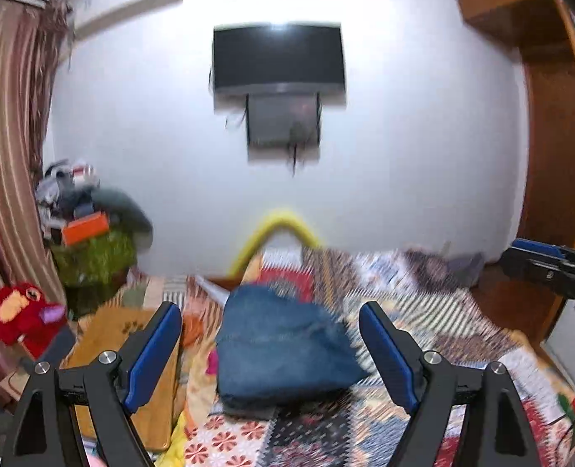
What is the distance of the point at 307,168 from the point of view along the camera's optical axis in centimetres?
145.3

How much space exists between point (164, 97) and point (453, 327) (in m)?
1.747

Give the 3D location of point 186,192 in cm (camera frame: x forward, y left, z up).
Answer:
(144.7, 60.8, 25.1)

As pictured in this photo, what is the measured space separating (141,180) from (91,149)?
47.4 cm

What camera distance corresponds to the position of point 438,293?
75.9 cm

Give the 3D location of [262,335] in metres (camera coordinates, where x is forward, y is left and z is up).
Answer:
(0.434, 0.044, -0.184)

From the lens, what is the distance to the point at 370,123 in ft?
4.494

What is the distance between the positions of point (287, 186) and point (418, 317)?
41.31 inches

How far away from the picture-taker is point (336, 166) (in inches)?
57.31

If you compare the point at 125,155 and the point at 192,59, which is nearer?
the point at 192,59

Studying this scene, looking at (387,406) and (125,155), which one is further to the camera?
(125,155)

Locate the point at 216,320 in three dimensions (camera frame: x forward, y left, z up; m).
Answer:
(0.881, 0.260, -0.321)

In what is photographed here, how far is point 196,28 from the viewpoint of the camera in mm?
1089

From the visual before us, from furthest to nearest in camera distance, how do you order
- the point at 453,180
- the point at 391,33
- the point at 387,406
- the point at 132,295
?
the point at 453,180
the point at 391,33
the point at 132,295
the point at 387,406

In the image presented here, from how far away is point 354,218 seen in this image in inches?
62.12

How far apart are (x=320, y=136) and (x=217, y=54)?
75.7 centimetres

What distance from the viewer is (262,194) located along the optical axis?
4.891ft

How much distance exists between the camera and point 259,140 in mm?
1307

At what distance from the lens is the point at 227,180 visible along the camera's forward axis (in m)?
1.445

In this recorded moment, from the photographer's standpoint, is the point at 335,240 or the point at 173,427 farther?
the point at 335,240

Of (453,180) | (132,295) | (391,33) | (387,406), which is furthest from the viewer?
(453,180)

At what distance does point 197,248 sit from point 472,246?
2.140 metres

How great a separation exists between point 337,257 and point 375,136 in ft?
3.003
